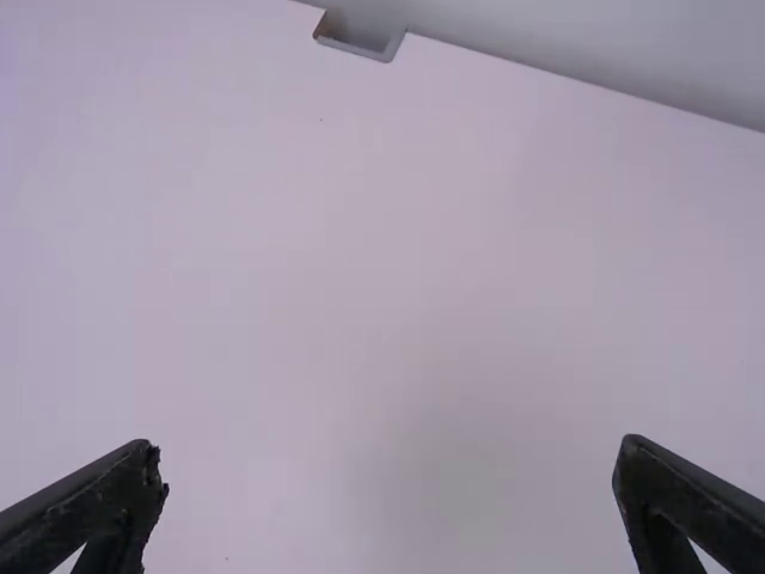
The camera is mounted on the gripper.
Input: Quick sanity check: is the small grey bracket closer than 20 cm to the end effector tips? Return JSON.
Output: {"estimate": false}
